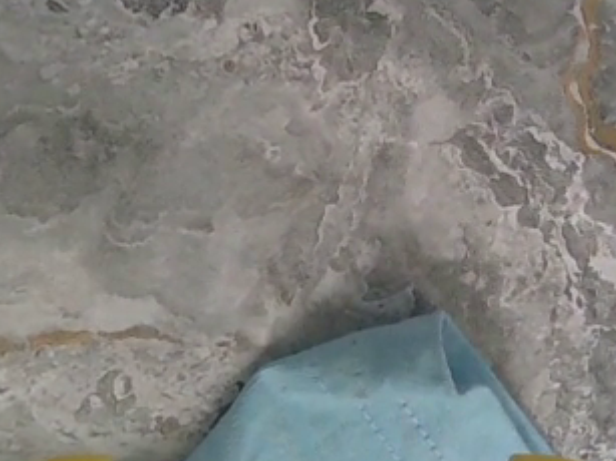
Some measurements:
**what depth is the point at column 287, row 211 at
[mm] A rough figure will do. Return JSON.**
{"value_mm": 123}

**Please report the distance between the lens and the point at column 508, row 87. [mm] A rough figure will do. Return JSON.**
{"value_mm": 128}

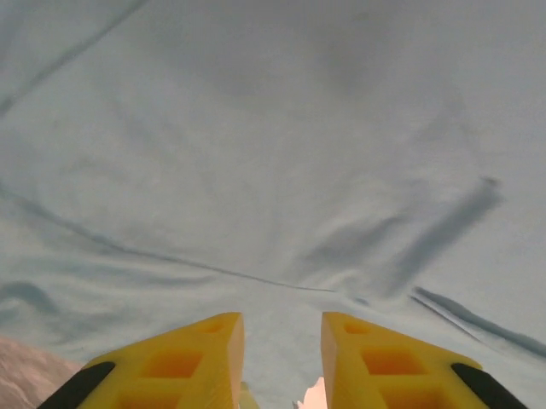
**what depth is the point at column 514, row 130 at
[mm] A rough figure will do. Return JSON.**
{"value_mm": 170}

**Please report the distance between the lens and the point at column 358, row 94. [mm] A rough figure will do. Return JSON.**
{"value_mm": 157}

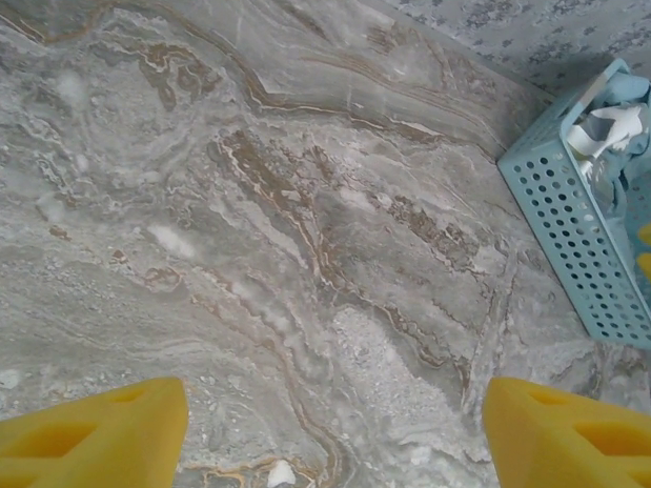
**what depth is the point at column 387, row 36 at
[mm] A rough figure will do. Return JSON.**
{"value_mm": 403}

**Please report the distance between the lens and the point at column 503, row 325. [mm] A rough figure will do. Return JSON.**
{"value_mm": 433}

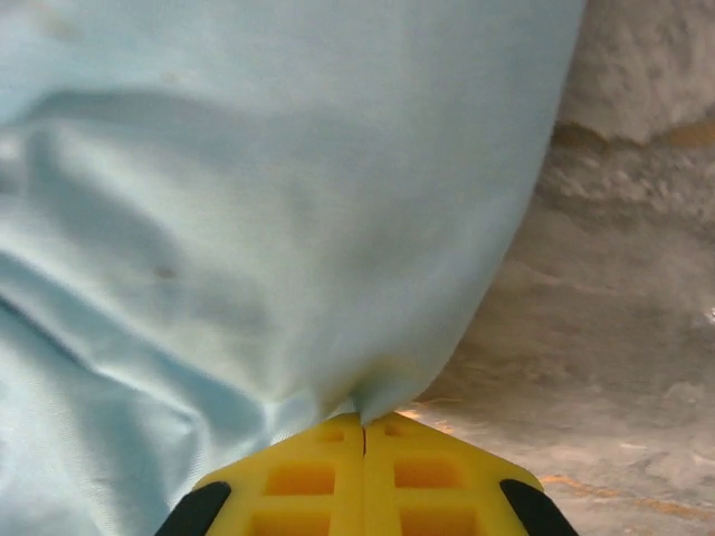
**what depth is the point at column 220, row 193 at
[mm] A rough figure will do. Return JSON.**
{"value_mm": 88}

**Please report the distance between the lens and the point at column 354, row 203. [mm] A rough figure will do. Return JSON.**
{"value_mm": 81}

